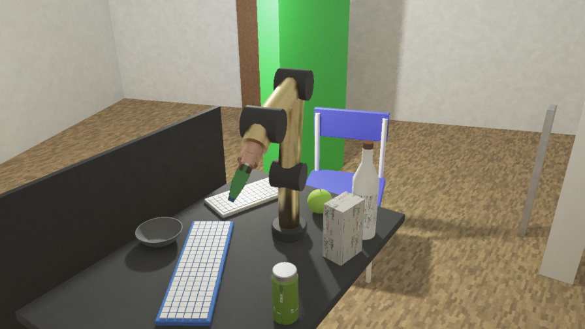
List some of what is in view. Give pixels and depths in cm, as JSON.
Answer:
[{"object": "bowl", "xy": [158, 232], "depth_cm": 146.6}, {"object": "keyboard", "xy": [196, 276], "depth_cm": 125.9}, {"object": "box", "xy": [343, 227], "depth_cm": 126.4}]

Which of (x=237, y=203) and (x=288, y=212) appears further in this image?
(x=237, y=203)

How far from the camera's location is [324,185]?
8.833 ft

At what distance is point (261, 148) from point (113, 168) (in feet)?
2.107

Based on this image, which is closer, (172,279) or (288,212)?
(172,279)

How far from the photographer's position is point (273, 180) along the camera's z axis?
53.30 inches

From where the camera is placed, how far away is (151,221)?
1.467 meters

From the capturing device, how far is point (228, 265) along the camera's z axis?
4.345 ft

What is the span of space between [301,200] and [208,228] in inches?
13.71

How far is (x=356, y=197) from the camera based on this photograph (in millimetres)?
1312

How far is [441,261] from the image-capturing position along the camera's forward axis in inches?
110.41

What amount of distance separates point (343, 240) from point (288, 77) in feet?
1.514

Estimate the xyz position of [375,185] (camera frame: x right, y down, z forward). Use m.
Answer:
(0.236, 0.058, 1.356)

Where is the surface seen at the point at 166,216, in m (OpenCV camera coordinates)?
(-0.461, 0.189, 1.746)

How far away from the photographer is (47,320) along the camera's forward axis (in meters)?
1.142

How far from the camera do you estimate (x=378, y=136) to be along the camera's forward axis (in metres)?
2.678

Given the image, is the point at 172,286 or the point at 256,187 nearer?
the point at 172,286

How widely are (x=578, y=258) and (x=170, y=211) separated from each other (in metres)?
2.135
